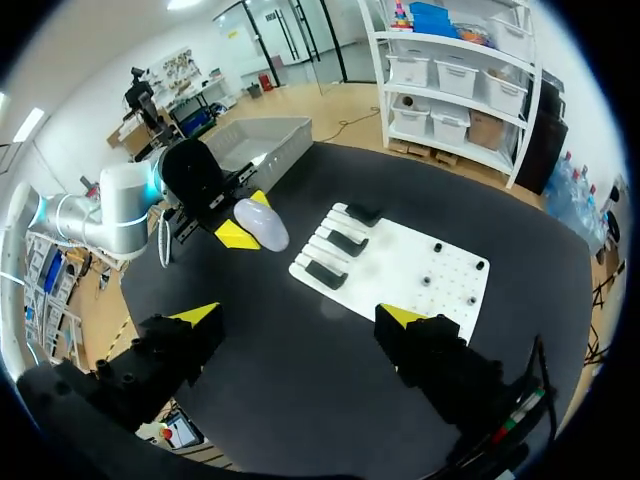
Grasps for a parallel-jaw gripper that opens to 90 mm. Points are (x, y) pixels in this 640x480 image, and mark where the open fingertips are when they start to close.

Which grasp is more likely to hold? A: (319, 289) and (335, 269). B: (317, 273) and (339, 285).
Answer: A

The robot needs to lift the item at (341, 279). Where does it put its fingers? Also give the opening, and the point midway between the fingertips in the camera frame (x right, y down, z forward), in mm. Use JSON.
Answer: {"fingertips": [[320, 291], [335, 267]], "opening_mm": 43, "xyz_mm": [30, 66, 301]}

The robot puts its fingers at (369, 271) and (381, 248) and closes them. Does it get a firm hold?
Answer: No

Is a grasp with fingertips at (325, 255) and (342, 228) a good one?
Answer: Yes

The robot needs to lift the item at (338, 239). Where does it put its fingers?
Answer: [[341, 258], [354, 237]]

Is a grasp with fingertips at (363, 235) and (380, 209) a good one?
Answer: Yes

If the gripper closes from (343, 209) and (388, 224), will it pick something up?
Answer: Yes

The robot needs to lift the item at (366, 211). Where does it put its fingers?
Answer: [[343, 208], [386, 231]]

